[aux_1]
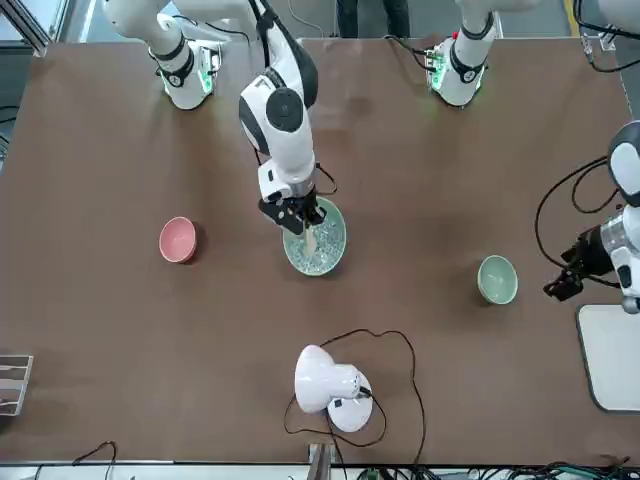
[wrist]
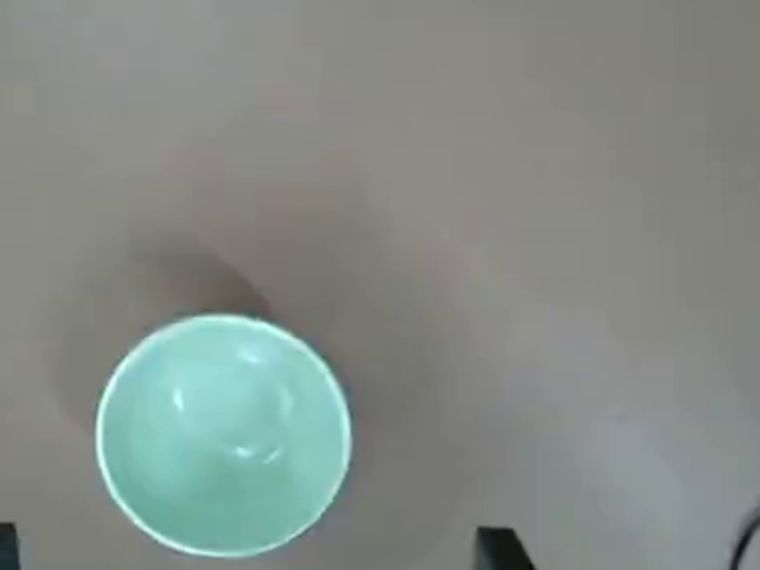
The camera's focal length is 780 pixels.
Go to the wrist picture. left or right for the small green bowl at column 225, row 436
Left.

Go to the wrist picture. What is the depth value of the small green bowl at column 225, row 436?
419 mm.

